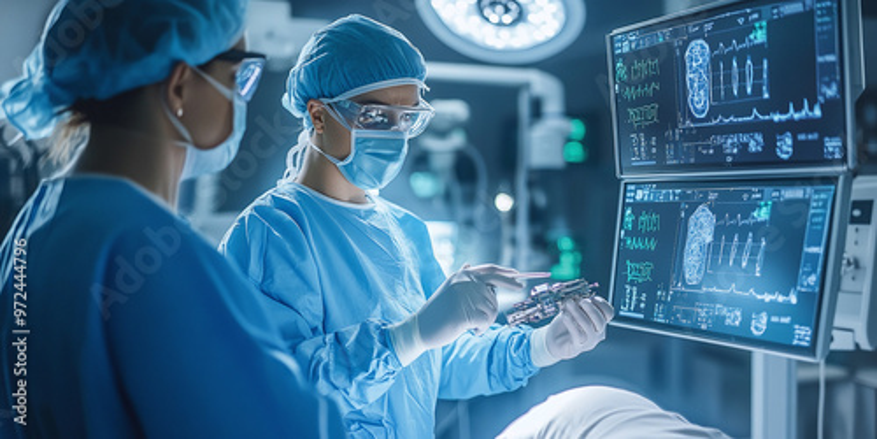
| breadth of the surgical mask @ (220, 151) | 0.14 m. |
| the white latex glove @ (453, 311) end-to-end length | 0.24 m. |
| required jaw opening for the white latex glove @ (453, 311) | 0.10 m. |
